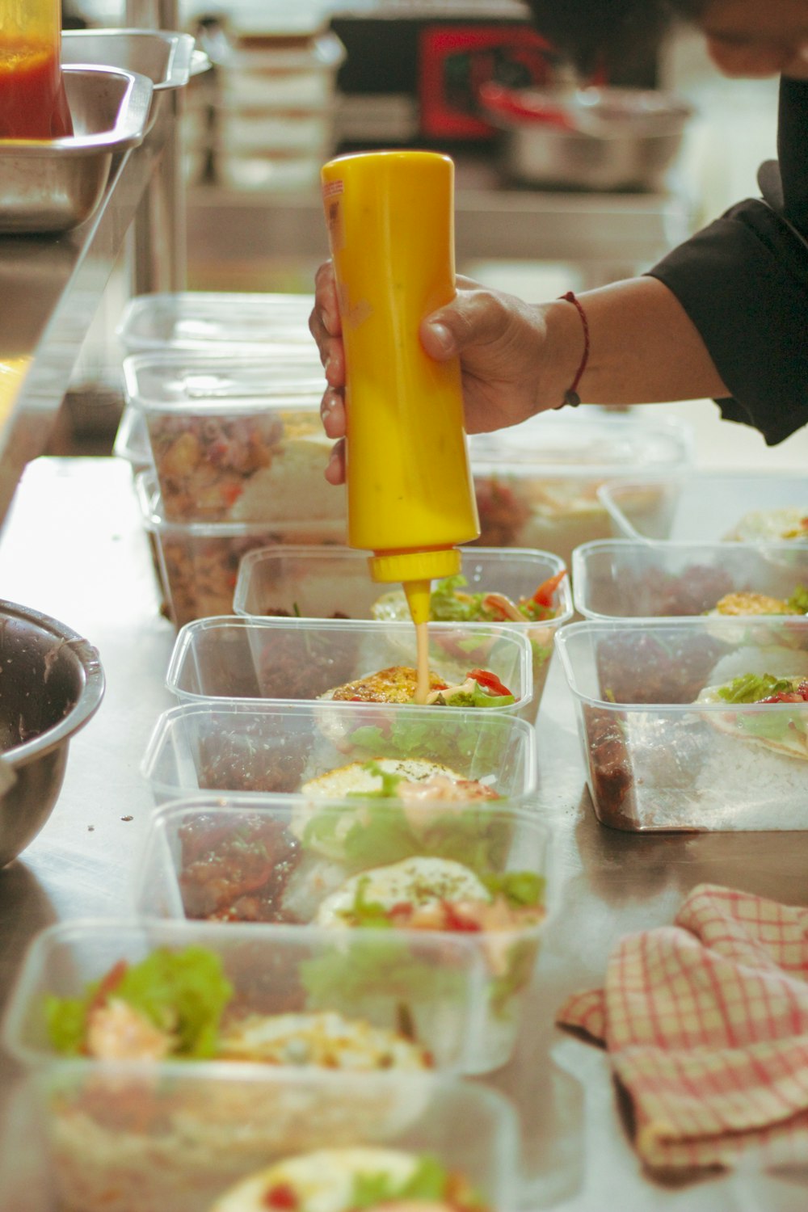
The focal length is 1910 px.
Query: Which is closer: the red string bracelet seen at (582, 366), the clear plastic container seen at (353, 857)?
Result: The clear plastic container
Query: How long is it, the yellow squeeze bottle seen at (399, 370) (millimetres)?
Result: Around 248 mm
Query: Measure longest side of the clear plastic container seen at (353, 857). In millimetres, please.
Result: Around 170 mm
